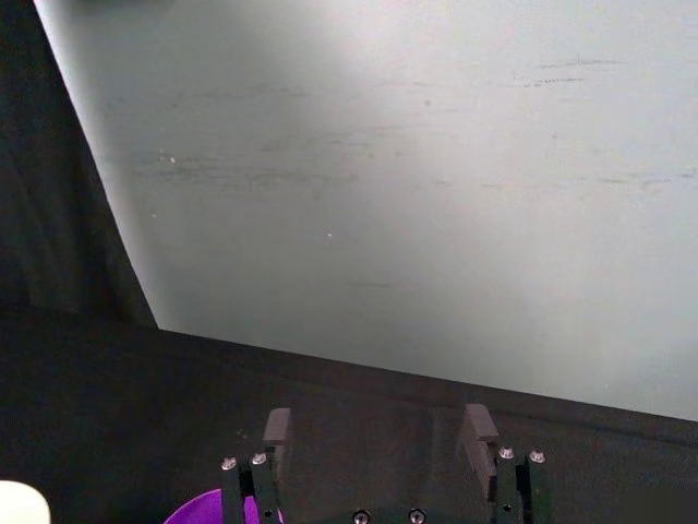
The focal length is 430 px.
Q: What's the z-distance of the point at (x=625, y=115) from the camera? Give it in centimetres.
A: 53.8cm
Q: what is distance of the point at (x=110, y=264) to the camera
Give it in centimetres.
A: 85.5cm
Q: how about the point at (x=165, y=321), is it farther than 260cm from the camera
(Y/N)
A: N
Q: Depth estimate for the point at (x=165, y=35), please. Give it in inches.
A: 29.2in
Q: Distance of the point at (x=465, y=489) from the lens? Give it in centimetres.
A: 31.5cm
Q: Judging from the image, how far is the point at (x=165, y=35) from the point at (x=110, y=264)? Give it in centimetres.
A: 44.5cm
